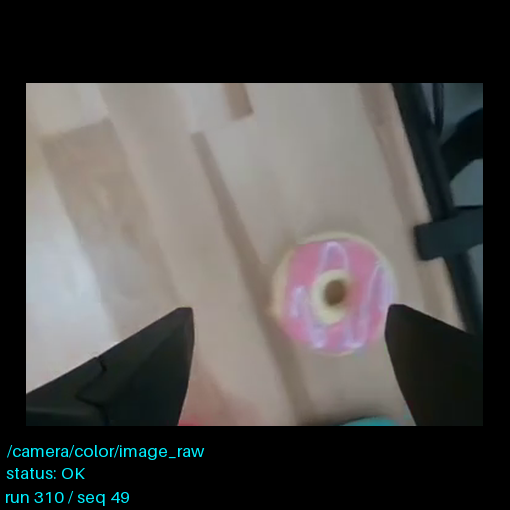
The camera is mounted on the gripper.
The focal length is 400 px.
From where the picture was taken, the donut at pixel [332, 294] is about 25.5 centimeters away.
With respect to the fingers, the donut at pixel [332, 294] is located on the right.
